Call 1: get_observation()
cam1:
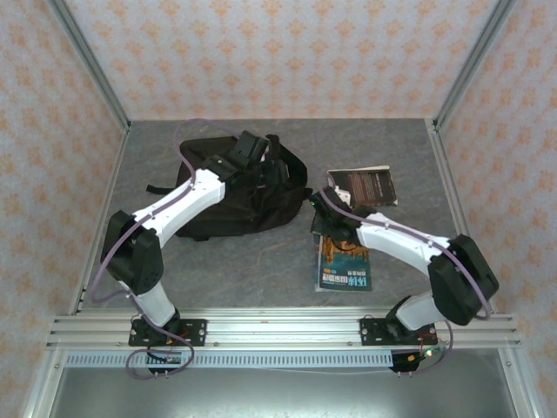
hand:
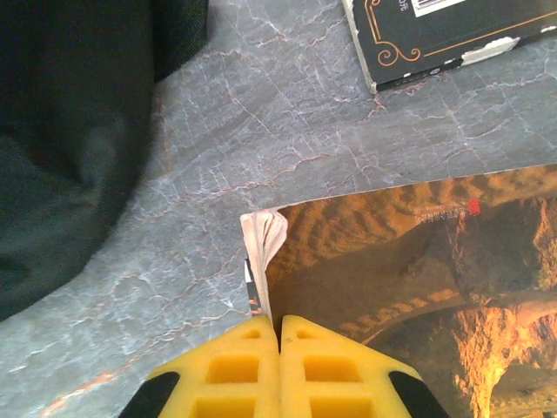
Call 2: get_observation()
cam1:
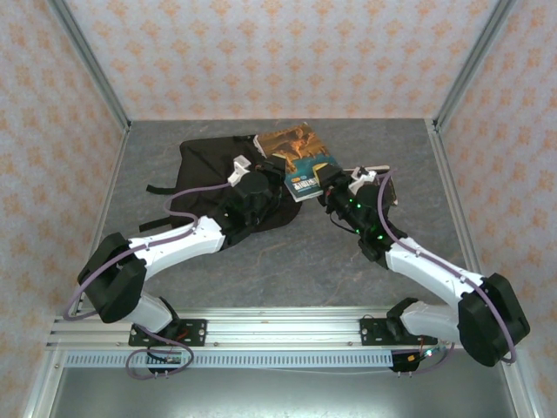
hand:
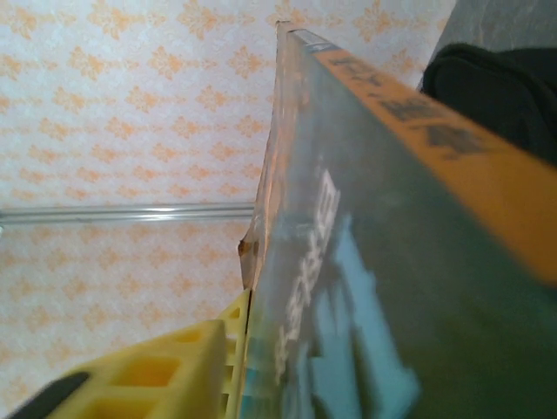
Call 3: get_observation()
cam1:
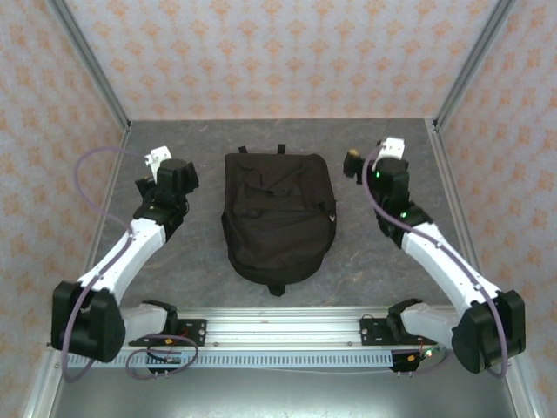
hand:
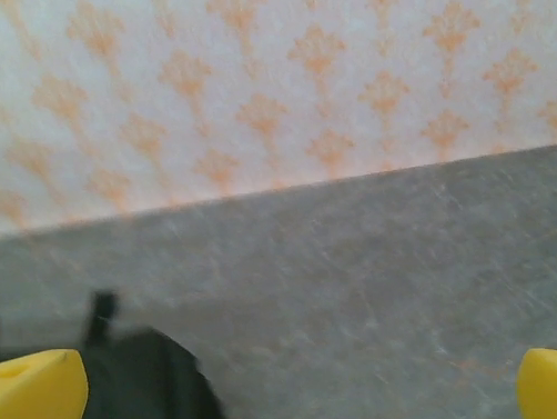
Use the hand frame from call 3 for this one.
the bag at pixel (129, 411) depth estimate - 26.2 cm
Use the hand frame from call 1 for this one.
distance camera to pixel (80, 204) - 14.8 cm
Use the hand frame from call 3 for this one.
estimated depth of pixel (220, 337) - 40.8 cm
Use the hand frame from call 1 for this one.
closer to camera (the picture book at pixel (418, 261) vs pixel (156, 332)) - the picture book at pixel (418, 261)
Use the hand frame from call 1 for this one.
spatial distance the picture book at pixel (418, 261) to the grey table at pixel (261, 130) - 9.2 cm
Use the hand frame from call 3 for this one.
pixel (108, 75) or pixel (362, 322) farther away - pixel (108, 75)
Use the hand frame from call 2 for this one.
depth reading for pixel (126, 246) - 85.0 cm
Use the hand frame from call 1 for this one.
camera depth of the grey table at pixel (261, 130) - 16.6 cm
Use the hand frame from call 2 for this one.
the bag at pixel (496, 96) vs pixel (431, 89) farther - pixel (431, 89)
